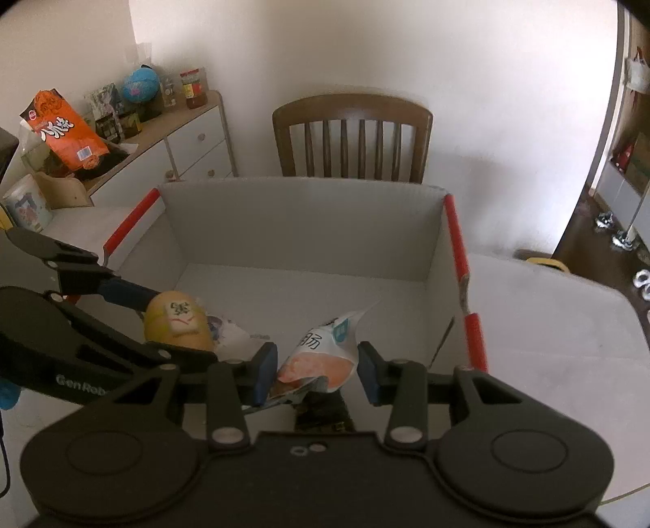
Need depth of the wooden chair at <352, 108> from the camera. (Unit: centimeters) 76.1
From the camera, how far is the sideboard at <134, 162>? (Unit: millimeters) 601
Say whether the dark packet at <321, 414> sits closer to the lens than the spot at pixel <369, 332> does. yes
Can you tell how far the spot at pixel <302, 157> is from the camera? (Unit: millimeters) 895
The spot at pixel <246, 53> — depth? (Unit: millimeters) 750
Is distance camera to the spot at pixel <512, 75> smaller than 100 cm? yes
